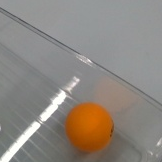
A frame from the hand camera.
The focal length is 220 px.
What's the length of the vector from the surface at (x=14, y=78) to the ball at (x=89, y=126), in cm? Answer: Roughly 11.6 cm in a straight line.
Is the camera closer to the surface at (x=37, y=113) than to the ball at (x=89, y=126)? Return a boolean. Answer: false
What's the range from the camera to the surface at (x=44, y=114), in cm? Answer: It's roughly 22.4 cm from the lens.
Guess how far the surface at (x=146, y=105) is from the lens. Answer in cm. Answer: I'd estimate 23.0 cm.
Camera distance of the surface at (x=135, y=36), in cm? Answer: Roughly 27.2 cm.
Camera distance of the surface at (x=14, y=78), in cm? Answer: Maybe 24.5 cm.
